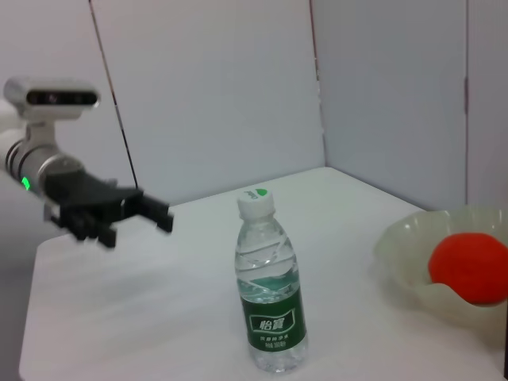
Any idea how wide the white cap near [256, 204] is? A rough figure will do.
3cm
